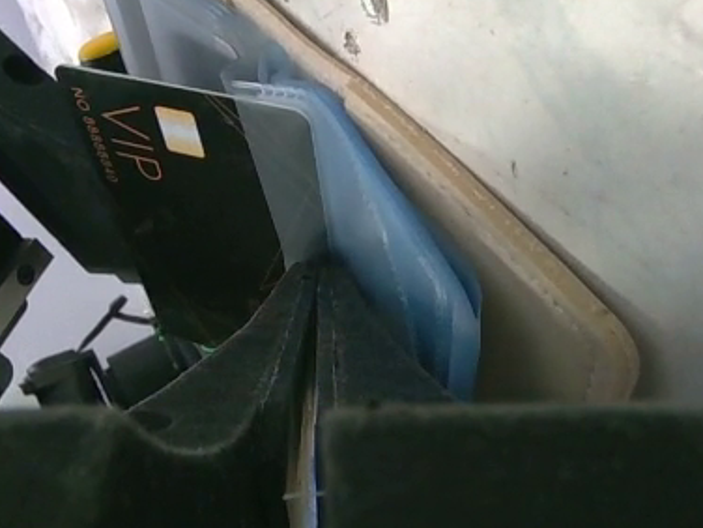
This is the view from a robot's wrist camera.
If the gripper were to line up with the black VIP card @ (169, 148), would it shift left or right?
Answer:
Left
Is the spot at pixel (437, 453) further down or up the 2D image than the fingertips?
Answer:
Down
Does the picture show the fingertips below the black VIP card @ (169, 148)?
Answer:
Yes
